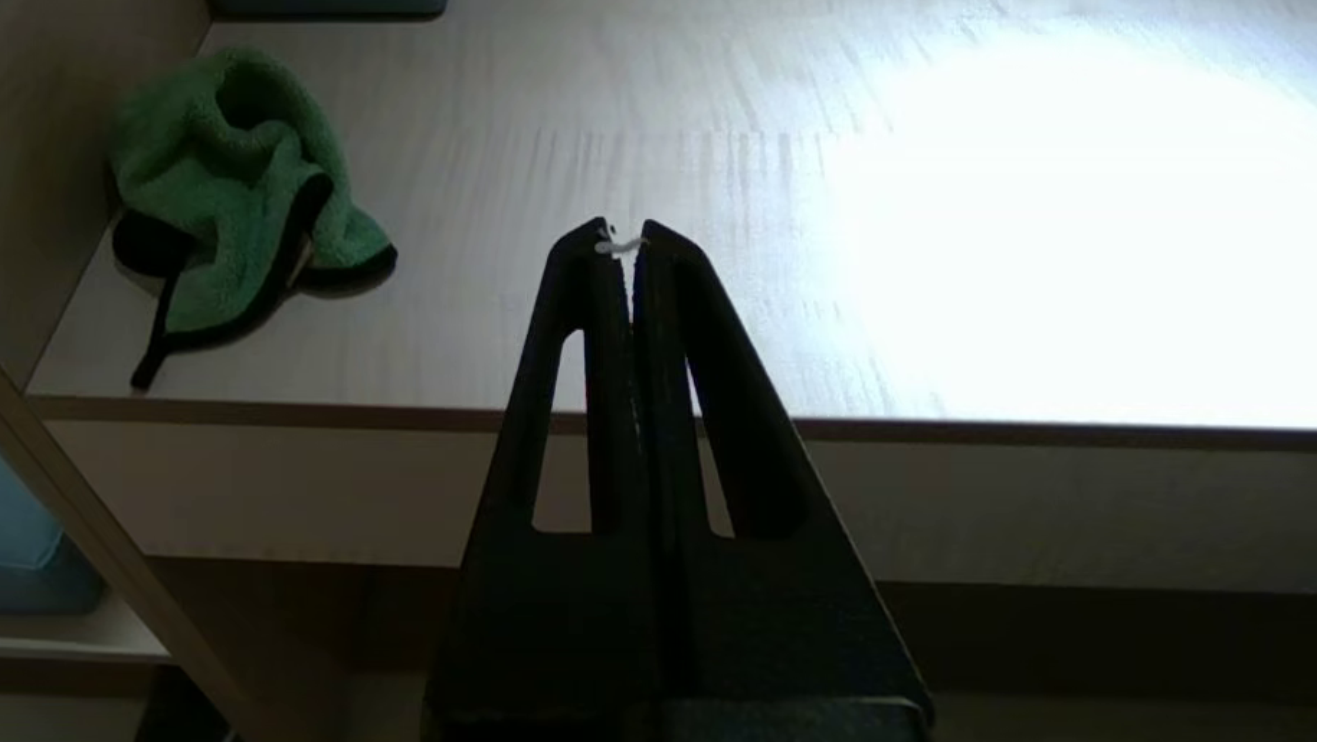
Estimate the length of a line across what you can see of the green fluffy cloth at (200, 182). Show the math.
Actual span ≈ 13.1 cm
Edge pixels: (154, 83), (264, 318)
Span in pixels = sqrt((264 - 154)^2 + (318 - 83)^2) = 259 px
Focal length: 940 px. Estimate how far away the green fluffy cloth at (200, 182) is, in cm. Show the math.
Distance from the camera = focal length * actual span / span in pixels = 940 * 13.1 / 259 = 47.5 cm
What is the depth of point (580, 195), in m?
0.52
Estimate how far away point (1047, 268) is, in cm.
47.7
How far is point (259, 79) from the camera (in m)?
0.47
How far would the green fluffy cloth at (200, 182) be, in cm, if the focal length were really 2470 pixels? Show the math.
Distance from the camera = focal length * actual span / span in pixels = 2470 * 13.1 / 259 = 124.9 cm
